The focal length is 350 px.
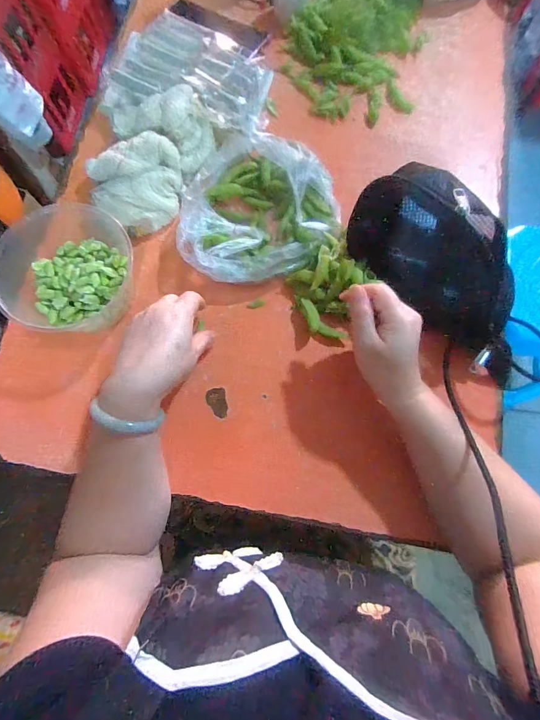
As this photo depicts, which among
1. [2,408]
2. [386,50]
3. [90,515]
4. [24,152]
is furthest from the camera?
[24,152]

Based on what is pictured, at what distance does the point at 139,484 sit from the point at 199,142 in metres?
0.408

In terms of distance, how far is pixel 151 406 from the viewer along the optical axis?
0.313 metres

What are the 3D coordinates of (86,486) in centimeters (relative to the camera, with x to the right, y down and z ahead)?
(-17.5, 12.0, 33.7)

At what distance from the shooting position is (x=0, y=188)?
3.131ft

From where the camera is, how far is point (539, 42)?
1.463 meters

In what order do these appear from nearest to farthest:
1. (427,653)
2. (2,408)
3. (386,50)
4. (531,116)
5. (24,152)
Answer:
(427,653), (2,408), (386,50), (24,152), (531,116)

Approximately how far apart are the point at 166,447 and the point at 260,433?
104 millimetres

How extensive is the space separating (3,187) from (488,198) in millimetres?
1159

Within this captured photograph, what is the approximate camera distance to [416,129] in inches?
19.71

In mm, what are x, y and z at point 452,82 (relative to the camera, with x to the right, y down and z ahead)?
(270, -411, 528)

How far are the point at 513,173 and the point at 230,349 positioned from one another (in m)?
1.971

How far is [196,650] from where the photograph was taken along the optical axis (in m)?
0.223

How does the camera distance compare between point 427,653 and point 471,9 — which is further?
point 471,9

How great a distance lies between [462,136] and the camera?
497 mm

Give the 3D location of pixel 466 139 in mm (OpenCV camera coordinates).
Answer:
(273, -308, 497)

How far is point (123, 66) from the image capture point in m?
0.466

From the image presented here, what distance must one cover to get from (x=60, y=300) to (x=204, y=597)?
34.1 cm

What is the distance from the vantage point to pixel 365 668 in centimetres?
22.2

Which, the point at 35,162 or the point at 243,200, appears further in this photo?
the point at 35,162

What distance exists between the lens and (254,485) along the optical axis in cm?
38.8

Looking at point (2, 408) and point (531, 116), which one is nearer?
point (2, 408)

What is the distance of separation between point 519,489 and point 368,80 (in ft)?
1.841
